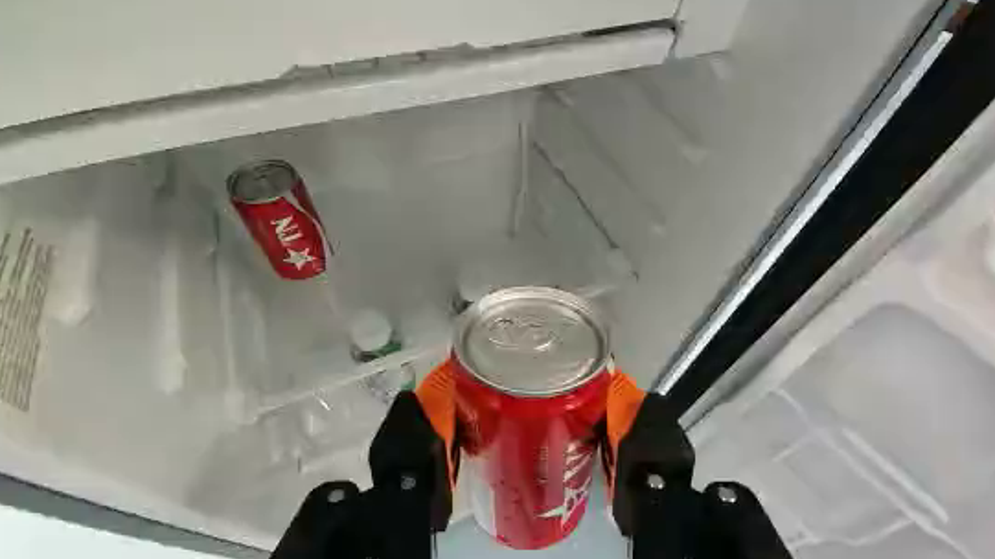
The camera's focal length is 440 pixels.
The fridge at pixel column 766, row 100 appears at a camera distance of 27.1 cm.
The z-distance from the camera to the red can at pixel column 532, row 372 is 13.8 cm.
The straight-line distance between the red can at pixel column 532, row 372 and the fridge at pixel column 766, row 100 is 24.6 cm.
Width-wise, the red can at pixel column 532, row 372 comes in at 4.7 cm.
